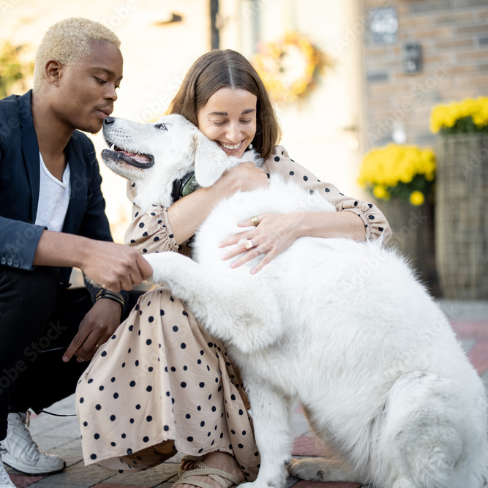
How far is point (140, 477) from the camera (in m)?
2.168
